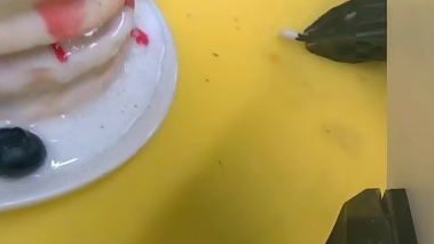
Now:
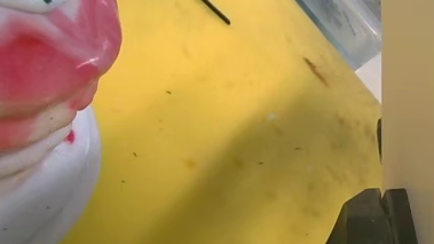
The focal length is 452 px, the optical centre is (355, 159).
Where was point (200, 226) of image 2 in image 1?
[291, 113]
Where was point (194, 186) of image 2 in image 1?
[278, 76]
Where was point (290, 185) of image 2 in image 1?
[381, 64]
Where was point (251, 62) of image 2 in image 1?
out of view
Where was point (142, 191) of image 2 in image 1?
[228, 87]
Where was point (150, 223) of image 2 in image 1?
[240, 115]
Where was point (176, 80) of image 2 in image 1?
out of view
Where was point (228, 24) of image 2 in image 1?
out of view
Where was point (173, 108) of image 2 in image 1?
[245, 4]
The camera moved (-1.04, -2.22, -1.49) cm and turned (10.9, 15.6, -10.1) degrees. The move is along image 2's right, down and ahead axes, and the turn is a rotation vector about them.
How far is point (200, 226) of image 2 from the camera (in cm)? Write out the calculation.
In image 1: (291, 113)
Lens distortion: small
Corrected for the turn = (291, 113) rotated by (-10.9, -15.6, 10.1) degrees = (160, 176)
Shift in y = 176 − 226 = -50 px
Pixels from centre = 176 − 159 = 17 px
Depth = (focal length × move down − pixels from centre × move ahead) ÷ shift = (452 × (-2.22) − 17 × (-1.49)) ÷ (-50) = (-1003.44 − (-25.33)) ÷ (-50) = -978.11 ÷ (-50) = 19.6 cm
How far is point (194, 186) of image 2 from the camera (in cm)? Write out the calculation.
In image 1: (278, 76)
Lens distortion: small
Corrected for the turn = (278, 76) rotated by (-10.9, -15.6, 10.1) degrees = (155, 135)
Shift in y = 135 − 186 = -51 px
Pixels from centre = 135 − 159 = -24 px
Depth = (focal length × move down − pixels from centre × move ahead) ÷ shift = (452 × (-2.22) − (-24) × (-1.49)) ÷ (-51) = (-1003.44 − 35.76) ÷ (-51) = -1039.2 ÷ (-51) = 20.4 cm
